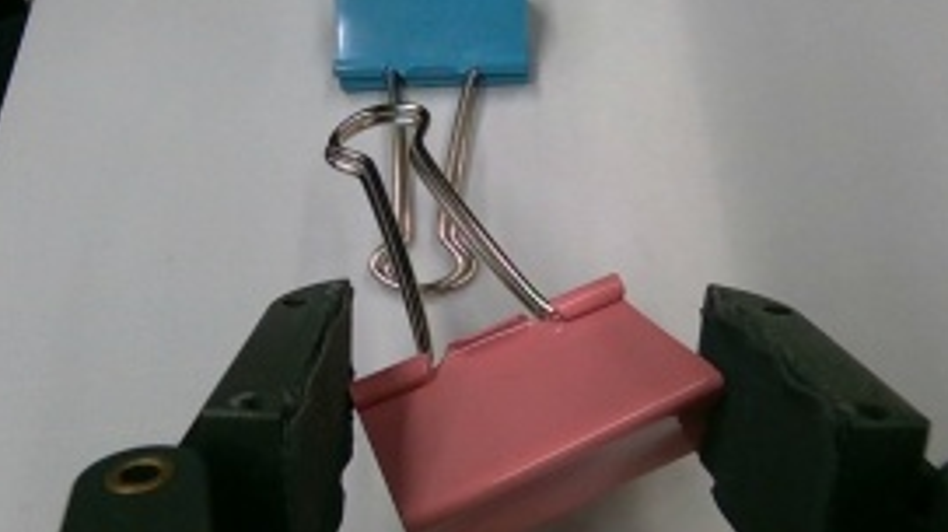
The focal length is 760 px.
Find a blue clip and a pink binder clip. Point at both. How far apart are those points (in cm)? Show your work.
Blue clip: pixel (432, 1), depth ~ 15.8 cm
Pink binder clip: pixel (515, 428), depth ~ 7.7 cm
Difference in the image plane ~ 7.4 cm
Depth difference = 15.8 - 7.7 = 8.1 cm
Straight-line distance = sqrt(difference in the image plane**2 + depth difference**2) = sqrt(7.4**2 + 8.1**2) = 11.0 cm
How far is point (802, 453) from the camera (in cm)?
6.7
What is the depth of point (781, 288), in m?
0.139
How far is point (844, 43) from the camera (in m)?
0.166
